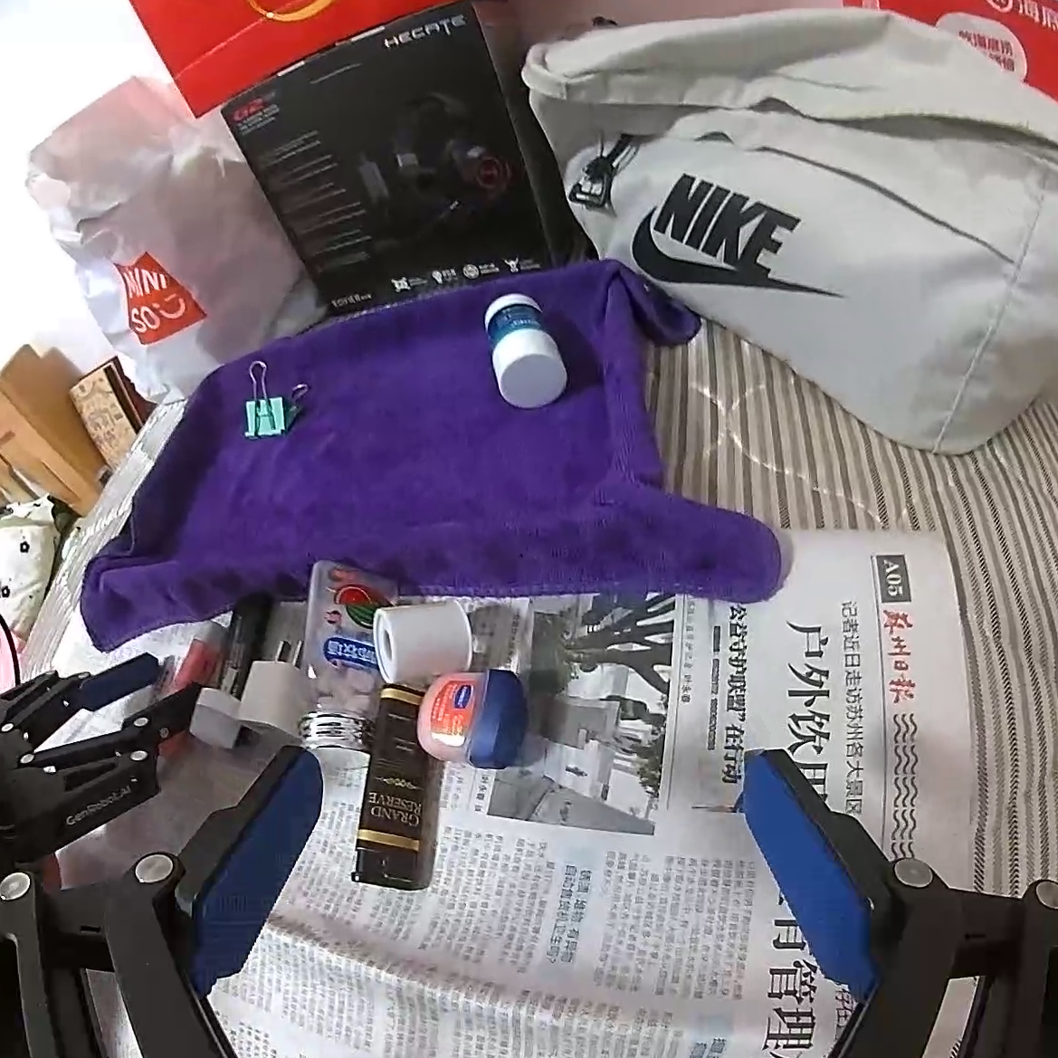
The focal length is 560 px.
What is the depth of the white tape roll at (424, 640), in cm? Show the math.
Actual size ≈ 2.9 cm
Edge pixels: (418, 604), (428, 682)
Apparent size = sqrt((428 - 418)^2 + (682 - 604)^2) = 79 px
Depth = focal length * actual size / apparent size = 560 * 2.9 / 79 = 20.6 cm
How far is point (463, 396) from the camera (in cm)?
30.9
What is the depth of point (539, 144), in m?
0.288
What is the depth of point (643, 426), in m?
0.225
